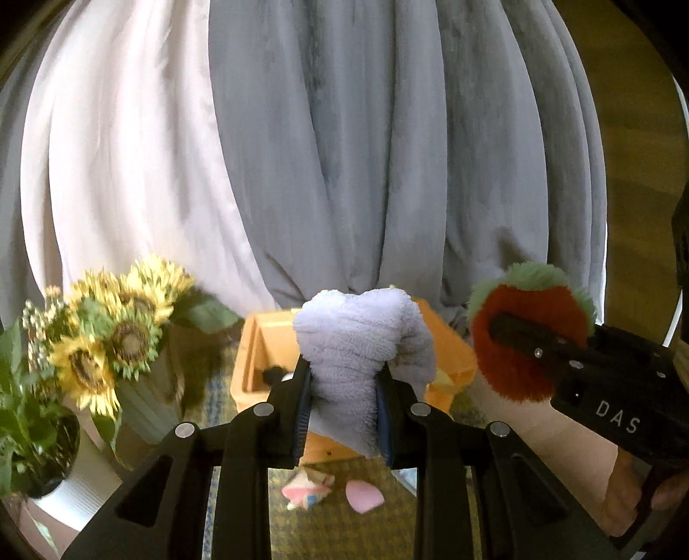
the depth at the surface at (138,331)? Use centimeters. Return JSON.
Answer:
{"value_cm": 21.2}
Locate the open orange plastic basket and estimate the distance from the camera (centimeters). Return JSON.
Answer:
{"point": [254, 366], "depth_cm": 31.2}
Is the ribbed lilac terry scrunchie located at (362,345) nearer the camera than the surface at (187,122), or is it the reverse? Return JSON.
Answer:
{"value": "ribbed lilac terry scrunchie located at (362,345)"}
